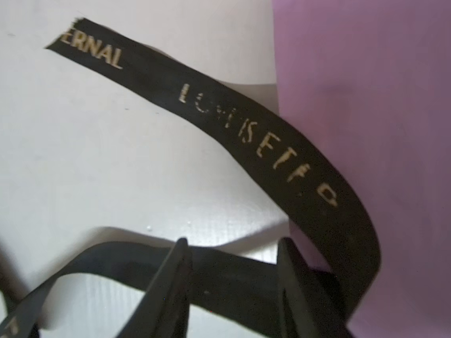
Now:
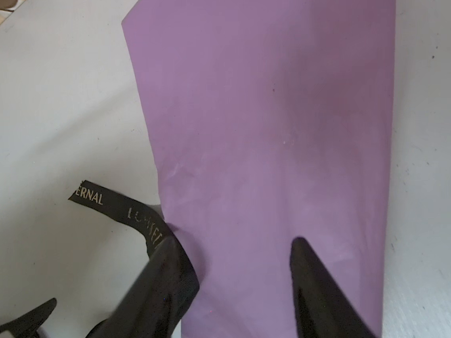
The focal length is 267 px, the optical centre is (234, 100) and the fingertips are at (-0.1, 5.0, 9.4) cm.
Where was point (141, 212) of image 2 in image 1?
[211, 96]
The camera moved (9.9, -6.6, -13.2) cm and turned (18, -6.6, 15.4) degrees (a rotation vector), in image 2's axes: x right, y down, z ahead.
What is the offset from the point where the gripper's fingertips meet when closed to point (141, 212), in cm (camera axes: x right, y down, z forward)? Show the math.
Same point in image 1: (211, 96)
Lens distortion: small
Corrected for the turn = (211, 96) rotated by (-18, 6.6, -15.4) degrees = (253, 184)
Disparity in x = 253 - 141 = 112 px
Pixels from centre = 253 - 234 = 19 px
Depth = (focal length * move right - pixels from centre * move ahead) / disparity = (267 * 9.9 - 19 * (-13.2)) / 112 = (2643.3 - (-250.8)) / 112 = 2894.1 / 112 = 25.8 cm
Right of the camera ≈ -9.0 cm
Down from the camera ≈ 10.2 cm
Offset = (right, down, depth) - fingertips = (-9.0, 10.2, 25.8) - (-0.1, 5.0, 9.4) = (-8.9, 5.2, 16.4) cm
Would the fingertips close on that exact spot? no
